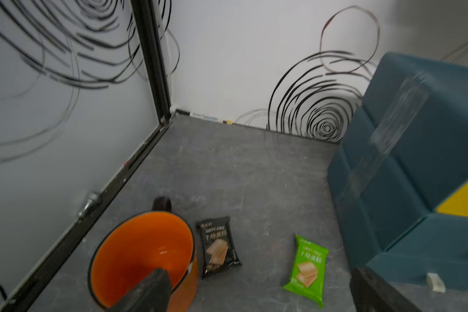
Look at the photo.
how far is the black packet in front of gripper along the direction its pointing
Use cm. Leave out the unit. 13.0
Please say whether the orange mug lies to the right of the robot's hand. No
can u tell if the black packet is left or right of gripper left
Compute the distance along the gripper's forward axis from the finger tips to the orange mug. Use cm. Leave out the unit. 9.8
